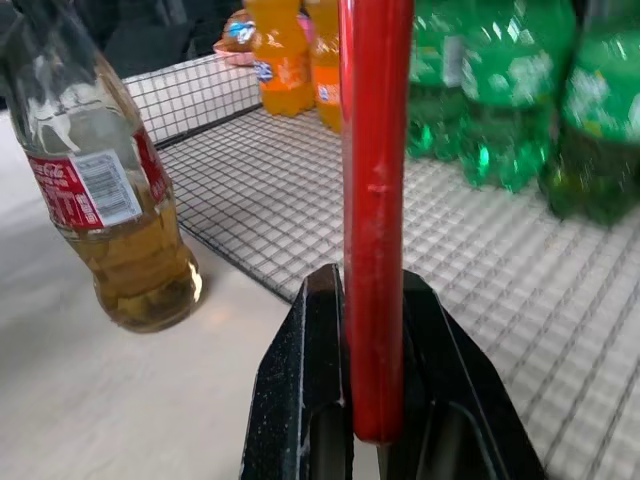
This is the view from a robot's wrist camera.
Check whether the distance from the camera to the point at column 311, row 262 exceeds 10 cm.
yes
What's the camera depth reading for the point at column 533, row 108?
about 24.5 cm
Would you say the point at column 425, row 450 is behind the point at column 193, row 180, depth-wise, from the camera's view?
no
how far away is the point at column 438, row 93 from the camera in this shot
about 29.1 cm
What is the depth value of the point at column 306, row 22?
about 41.5 cm
